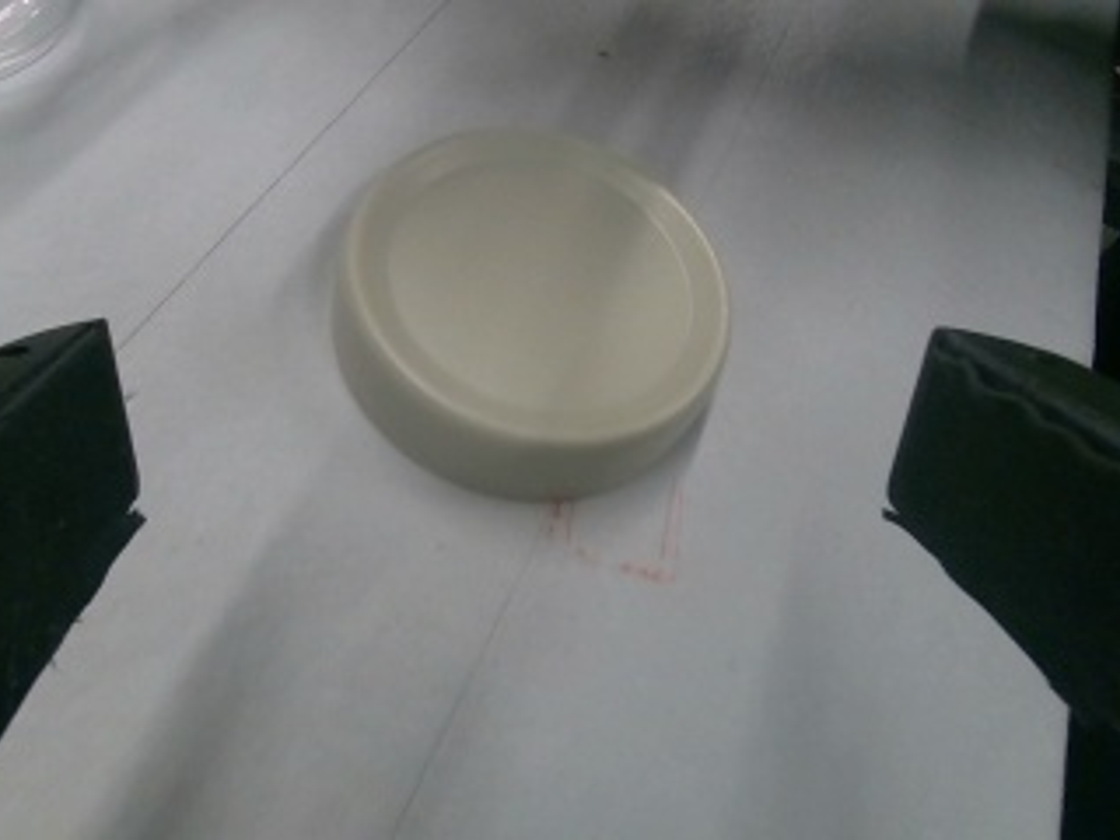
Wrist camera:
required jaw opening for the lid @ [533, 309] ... 8 centimetres.
